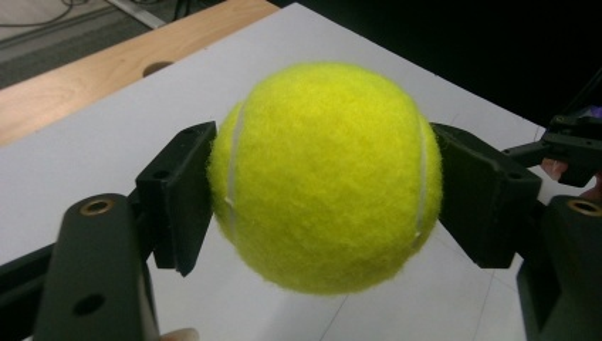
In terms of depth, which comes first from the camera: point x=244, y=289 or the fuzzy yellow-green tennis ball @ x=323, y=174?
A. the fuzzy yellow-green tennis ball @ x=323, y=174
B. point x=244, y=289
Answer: A
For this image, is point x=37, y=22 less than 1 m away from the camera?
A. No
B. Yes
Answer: A
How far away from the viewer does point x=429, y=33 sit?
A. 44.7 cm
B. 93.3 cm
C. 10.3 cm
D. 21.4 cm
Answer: B
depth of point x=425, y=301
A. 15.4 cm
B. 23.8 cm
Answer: B
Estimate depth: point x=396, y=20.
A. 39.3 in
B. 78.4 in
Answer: A
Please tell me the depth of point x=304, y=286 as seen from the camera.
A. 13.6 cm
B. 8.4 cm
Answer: B
